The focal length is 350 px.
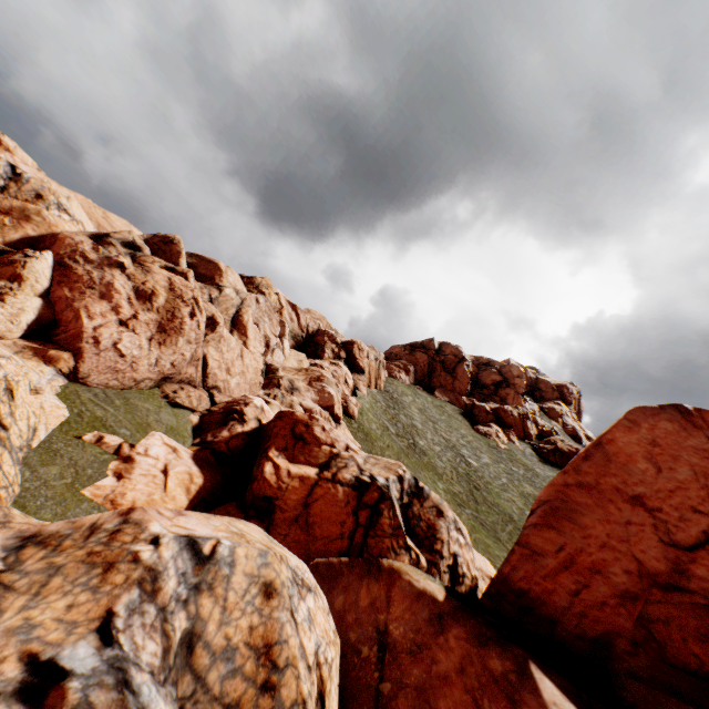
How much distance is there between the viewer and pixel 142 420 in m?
14.3

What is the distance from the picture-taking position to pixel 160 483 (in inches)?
488

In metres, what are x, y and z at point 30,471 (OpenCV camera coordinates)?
(-9.34, 3.37, 10.22)

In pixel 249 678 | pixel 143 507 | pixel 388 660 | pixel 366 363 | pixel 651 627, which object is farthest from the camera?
pixel 366 363

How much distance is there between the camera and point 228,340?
21.8 metres

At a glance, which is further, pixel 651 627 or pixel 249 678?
pixel 651 627

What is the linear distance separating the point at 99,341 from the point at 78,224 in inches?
2661

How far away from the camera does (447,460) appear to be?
4062cm

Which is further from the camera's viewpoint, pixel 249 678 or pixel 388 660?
pixel 388 660

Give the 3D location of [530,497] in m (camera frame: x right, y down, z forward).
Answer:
(20.06, 16.39, 40.50)

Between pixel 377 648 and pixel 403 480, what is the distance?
715 centimetres

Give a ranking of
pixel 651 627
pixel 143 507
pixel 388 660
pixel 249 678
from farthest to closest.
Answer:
pixel 651 627 > pixel 388 660 > pixel 143 507 > pixel 249 678

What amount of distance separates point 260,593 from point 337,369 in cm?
3410

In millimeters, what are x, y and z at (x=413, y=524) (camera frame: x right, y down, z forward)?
(2531, 7263, 15141)

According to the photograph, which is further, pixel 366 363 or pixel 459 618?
pixel 366 363

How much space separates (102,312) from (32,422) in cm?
570

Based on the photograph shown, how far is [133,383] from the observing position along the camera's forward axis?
49.5 ft

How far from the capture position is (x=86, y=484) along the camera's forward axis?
36.0 ft

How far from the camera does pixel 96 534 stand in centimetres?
600

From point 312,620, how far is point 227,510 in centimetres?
687

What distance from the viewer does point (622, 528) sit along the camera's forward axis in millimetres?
13906

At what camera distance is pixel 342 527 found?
13.5 meters

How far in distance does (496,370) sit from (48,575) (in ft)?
258
